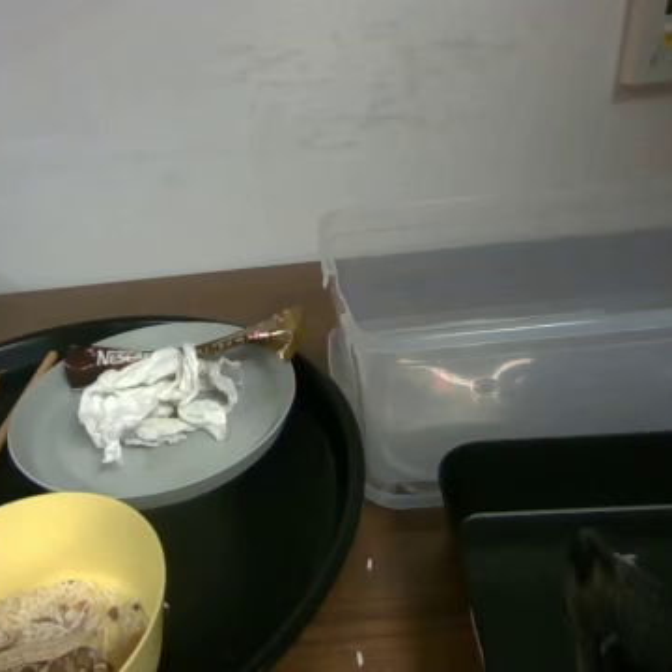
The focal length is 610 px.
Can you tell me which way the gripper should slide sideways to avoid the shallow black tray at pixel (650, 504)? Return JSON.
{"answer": "left"}
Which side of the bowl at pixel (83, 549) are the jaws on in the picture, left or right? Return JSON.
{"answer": "right"}
